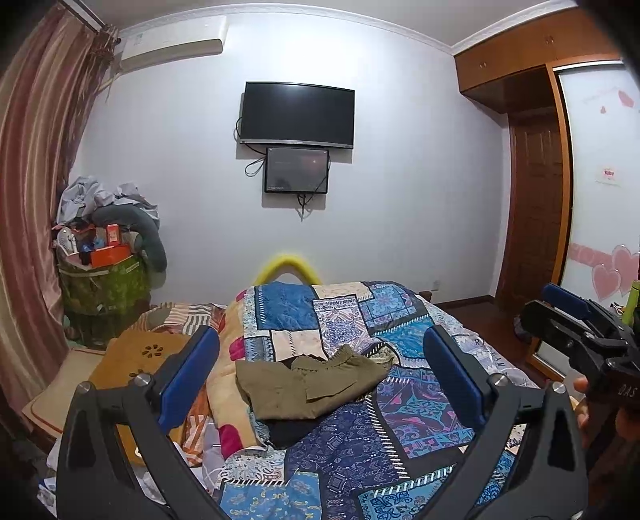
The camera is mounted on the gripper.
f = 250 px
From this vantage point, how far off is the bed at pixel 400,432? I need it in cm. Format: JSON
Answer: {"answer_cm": 32}
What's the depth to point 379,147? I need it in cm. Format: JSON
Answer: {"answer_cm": 158}
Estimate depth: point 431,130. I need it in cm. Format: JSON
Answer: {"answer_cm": 163}
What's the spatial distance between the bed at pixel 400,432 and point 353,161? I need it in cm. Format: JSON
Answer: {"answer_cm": 157}
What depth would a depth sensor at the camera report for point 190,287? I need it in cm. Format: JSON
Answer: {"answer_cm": 152}
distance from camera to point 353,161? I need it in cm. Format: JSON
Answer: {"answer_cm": 157}
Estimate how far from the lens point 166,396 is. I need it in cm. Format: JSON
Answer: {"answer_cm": 7}
